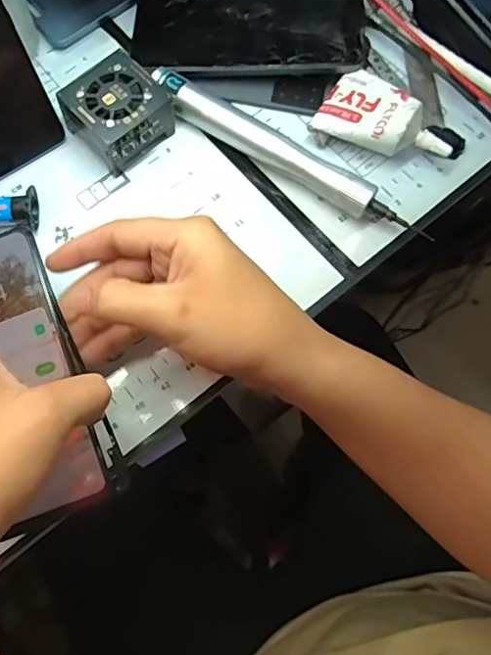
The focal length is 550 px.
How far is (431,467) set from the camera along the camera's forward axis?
0.982 ft

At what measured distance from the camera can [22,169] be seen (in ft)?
1.191

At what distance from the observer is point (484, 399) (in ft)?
3.791

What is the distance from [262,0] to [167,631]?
59.4 centimetres

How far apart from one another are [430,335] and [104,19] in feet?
3.028

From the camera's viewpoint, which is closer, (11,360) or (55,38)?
(11,360)

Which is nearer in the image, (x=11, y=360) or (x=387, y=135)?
(x=11, y=360)

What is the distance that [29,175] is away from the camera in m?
0.362

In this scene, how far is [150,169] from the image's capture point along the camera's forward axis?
37.2 cm

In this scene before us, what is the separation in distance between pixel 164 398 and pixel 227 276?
103mm

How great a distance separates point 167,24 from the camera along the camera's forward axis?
0.395 meters

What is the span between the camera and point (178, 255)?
0.884 ft

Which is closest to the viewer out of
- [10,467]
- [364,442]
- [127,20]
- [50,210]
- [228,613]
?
[10,467]

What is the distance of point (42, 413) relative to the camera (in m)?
0.223

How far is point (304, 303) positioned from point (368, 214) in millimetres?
75

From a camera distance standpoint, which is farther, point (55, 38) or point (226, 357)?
point (55, 38)

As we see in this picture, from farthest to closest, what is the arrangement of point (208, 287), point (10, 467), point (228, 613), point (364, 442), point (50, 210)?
1. point (228, 613)
2. point (50, 210)
3. point (364, 442)
4. point (208, 287)
5. point (10, 467)

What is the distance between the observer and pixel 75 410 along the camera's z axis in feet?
0.766

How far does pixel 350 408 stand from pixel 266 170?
178 millimetres

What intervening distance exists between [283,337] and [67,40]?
29.8cm

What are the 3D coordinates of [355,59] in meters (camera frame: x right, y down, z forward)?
(0.073, -0.184, 0.379)

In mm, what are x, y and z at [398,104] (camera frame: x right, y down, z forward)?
(97, -146, 365)

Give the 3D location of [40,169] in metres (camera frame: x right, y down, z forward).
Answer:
(-0.145, -0.111, 0.364)
